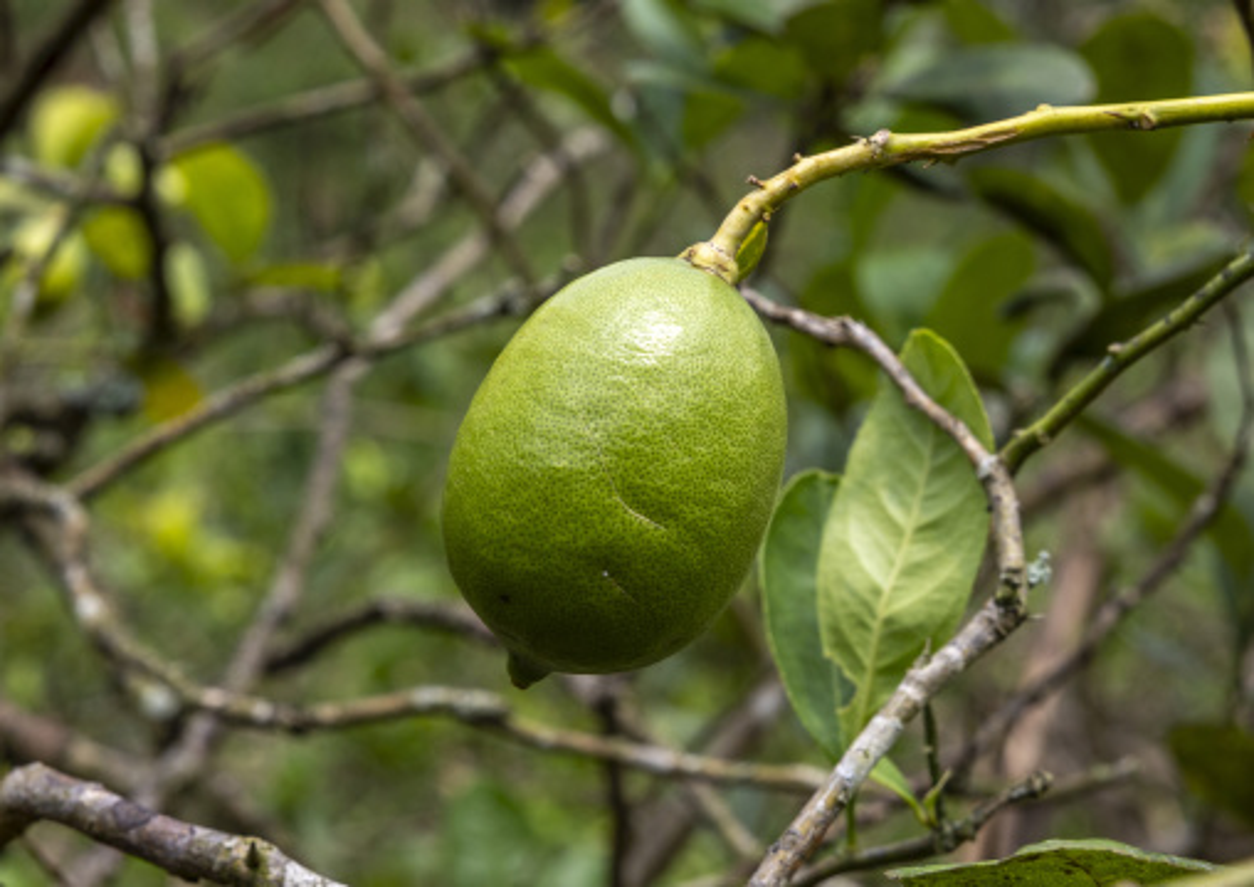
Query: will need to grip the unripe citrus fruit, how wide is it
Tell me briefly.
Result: Probably around 59 millimetres.
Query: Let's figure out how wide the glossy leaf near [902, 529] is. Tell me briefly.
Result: Around 32 millimetres across.
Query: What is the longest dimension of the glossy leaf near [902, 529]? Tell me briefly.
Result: Somewhere around 81 millimetres.
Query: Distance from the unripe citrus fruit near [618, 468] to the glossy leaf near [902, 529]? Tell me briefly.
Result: About 72 millimetres apart.
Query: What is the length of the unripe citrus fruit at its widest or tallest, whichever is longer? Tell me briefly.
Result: Probably 84 millimetres.
